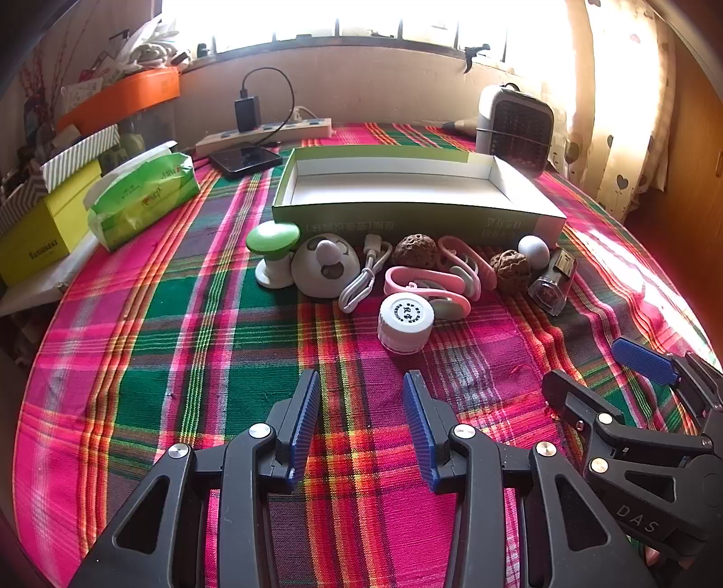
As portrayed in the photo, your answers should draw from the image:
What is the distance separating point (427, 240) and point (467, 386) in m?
0.089

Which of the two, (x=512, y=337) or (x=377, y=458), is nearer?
(x=377, y=458)

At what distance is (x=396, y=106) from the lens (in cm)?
52.0

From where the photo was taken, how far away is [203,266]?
183 millimetres

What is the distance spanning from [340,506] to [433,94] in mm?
732

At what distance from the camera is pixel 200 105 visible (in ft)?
1.387

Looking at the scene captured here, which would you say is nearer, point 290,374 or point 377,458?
point 377,458

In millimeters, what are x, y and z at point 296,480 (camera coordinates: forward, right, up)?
(68, -19, -50)

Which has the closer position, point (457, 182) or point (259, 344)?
point (259, 344)

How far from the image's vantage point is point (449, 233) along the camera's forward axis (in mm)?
193

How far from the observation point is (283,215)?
16.8cm

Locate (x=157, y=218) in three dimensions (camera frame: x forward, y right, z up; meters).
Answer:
(0.230, -0.220, 0.095)

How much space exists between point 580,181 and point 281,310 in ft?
2.111

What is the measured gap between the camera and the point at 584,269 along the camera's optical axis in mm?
197

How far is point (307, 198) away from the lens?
9.62 inches

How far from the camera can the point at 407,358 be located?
0.137 m
